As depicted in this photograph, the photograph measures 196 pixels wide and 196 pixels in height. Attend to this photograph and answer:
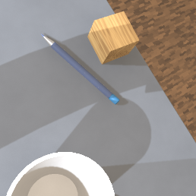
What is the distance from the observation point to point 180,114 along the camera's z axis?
4.257 feet

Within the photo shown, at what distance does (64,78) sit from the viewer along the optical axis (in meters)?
0.329

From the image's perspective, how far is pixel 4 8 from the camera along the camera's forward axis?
0.335 m

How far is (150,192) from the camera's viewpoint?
316 millimetres

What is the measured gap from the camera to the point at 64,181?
0.969ft

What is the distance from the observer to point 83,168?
24.1 centimetres

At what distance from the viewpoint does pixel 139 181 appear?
317mm
